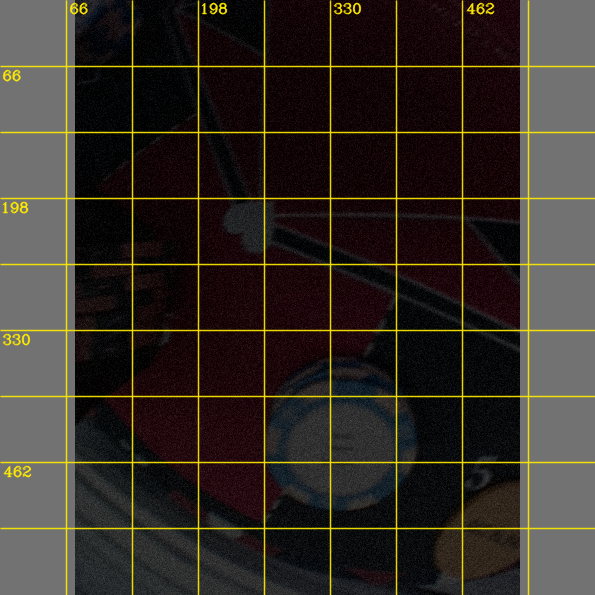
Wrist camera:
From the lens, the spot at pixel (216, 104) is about 0.090 m away.
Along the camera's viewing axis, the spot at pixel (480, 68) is 0.079 m out.
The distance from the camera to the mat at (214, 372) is 0.091 m.
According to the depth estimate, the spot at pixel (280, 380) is 0.089 m from the camera.
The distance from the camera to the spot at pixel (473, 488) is 0.082 m.
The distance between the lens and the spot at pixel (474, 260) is 0.082 m.
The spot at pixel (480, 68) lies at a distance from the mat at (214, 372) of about 0.137 m.
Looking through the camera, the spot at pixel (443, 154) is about 0.082 m away.
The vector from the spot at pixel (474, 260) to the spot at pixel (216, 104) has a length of 0.096 m.
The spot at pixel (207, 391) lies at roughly 0.092 m from the camera.
